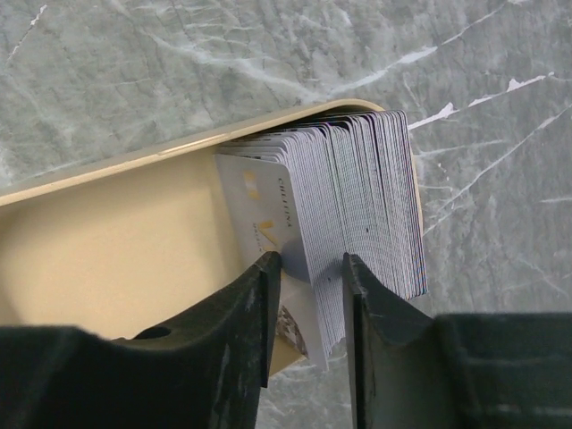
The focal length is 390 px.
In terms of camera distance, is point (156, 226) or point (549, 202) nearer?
point (156, 226)

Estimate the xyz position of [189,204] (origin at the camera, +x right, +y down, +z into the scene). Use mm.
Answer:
(-42, -5, 175)

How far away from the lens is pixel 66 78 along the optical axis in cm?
15.1

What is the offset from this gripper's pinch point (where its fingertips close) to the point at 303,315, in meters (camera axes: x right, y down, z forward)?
(-0.003, 0.022, 0.003)

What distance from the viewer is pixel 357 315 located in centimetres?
8.8

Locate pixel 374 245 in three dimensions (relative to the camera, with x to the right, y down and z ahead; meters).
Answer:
(0.035, 0.012, 0.150)

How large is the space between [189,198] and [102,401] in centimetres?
14.0

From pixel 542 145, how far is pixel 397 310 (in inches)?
11.71

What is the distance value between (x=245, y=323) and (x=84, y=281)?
104 mm

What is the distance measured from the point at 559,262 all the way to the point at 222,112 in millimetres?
351

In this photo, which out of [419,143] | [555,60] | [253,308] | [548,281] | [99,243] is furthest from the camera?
[548,281]

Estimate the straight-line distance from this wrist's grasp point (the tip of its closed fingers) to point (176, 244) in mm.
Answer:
63

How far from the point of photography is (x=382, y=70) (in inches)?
8.43

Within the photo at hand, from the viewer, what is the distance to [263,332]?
0.109 meters

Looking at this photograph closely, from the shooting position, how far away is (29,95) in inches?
5.78

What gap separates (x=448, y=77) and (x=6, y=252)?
0.244 m

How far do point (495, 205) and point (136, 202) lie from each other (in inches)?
9.95

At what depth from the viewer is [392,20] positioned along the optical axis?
211 mm

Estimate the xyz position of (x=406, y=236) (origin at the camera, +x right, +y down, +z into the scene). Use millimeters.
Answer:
(50, 9, 157)

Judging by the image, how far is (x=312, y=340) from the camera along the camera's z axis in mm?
152

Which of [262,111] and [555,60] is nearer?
[262,111]

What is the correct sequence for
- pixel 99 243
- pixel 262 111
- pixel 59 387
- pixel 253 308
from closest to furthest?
pixel 59 387, pixel 253 308, pixel 99 243, pixel 262 111

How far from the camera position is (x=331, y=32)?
196 millimetres

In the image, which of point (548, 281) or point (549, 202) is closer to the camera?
point (549, 202)

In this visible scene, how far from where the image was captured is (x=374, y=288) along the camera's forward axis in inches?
3.93

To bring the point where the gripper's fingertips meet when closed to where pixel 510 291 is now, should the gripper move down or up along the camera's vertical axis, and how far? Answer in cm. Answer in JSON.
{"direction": "down", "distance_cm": 4.9}

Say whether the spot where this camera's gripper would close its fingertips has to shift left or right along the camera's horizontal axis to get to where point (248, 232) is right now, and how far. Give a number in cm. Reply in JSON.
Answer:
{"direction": "left", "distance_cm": 2.6}
